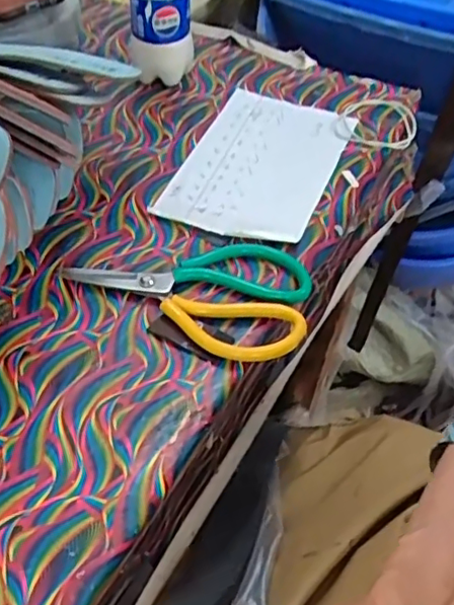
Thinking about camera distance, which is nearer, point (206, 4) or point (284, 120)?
point (284, 120)

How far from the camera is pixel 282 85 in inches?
24.95

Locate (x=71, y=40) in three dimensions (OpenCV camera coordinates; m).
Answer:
(-0.163, -0.270, 0.635)

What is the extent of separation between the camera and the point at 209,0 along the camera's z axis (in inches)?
38.28

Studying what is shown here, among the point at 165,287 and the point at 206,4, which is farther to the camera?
the point at 206,4

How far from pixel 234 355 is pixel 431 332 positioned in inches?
28.16

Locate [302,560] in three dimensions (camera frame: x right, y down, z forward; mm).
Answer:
(57, 198, 445)

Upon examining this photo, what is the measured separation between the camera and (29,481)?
357mm

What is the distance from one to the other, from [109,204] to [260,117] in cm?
18.2

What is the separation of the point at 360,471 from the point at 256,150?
0.990 ft

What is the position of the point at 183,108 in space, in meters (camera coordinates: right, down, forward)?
(-0.044, -0.188, 0.602)

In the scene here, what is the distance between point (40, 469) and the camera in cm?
36.2

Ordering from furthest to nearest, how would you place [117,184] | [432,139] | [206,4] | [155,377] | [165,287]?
[206,4] > [432,139] > [117,184] > [165,287] > [155,377]

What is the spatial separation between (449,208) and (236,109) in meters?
0.309

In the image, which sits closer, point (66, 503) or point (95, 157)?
point (66, 503)

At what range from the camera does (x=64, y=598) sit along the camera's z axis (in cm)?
31.4

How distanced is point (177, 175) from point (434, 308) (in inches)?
26.98

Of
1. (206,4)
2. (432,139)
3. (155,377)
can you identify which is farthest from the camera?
(206,4)

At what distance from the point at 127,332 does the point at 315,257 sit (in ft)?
0.538

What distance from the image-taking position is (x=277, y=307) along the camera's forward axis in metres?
0.439

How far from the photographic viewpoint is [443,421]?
3.463 feet

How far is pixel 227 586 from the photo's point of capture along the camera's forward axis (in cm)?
43.4

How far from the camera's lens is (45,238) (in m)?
0.490
